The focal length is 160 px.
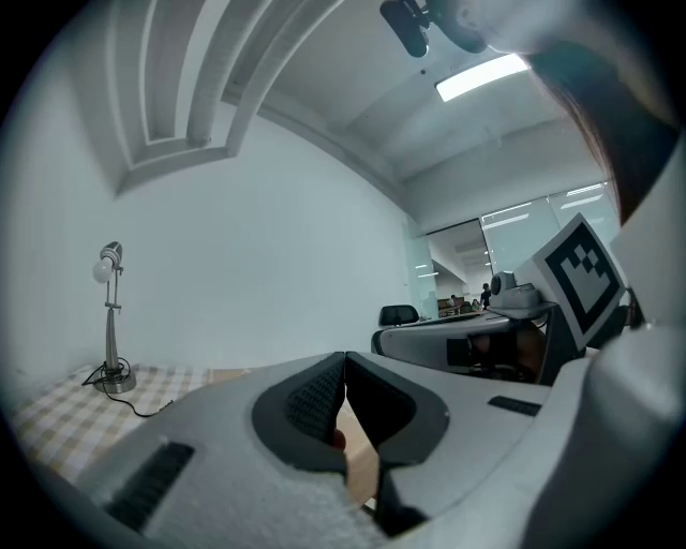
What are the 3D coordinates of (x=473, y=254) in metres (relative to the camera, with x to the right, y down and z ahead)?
(3.425, -0.478, 3.569)

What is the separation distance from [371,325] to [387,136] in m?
2.73

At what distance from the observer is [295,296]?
2.837 ft

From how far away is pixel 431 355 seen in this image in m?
0.10

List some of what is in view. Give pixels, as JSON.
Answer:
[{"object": "lamp", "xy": [107, 321]}]

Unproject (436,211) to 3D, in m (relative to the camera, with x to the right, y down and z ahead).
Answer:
(1.658, -1.084, 2.529)

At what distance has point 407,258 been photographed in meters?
2.01

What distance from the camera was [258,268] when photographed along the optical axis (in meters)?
0.75

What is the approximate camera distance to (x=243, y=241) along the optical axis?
72.3 cm

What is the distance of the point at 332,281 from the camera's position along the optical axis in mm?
1070

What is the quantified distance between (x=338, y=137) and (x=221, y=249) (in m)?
2.07

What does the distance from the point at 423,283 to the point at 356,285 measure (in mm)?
1477

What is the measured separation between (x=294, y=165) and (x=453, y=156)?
2955 mm

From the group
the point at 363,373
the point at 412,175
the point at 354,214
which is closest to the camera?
the point at 363,373

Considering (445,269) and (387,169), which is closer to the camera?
(387,169)

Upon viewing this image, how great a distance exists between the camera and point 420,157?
92.70 inches

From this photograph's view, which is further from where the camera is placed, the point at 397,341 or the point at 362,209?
the point at 362,209

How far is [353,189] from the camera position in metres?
1.47
